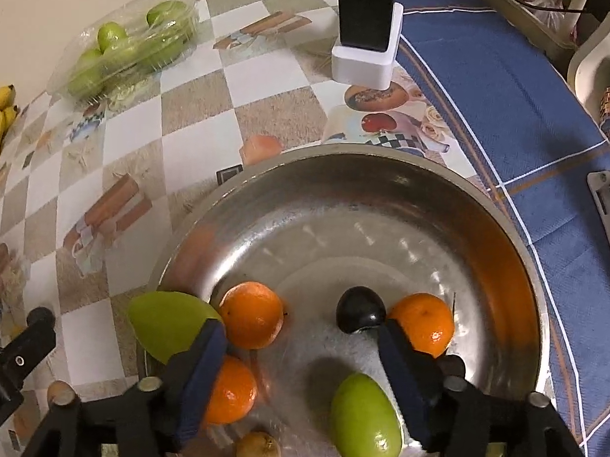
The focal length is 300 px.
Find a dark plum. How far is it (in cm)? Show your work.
Pixel: (360, 309)
Edge pixels: (336, 314), (383, 302)
Span in the image = √((383 - 336)² + (314 - 302)²) = 49 px
Physical span ≈ 2.6 cm
Distance = focal length × physical span / span in the image = 300 × 2.6 / 49 = 15.9 cm
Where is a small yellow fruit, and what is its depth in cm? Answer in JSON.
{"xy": [257, 454], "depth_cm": 13.8}
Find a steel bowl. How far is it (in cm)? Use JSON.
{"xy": [351, 214], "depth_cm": 18.7}
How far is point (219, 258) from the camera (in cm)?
18.4
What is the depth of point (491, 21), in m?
0.239
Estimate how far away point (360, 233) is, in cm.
18.5
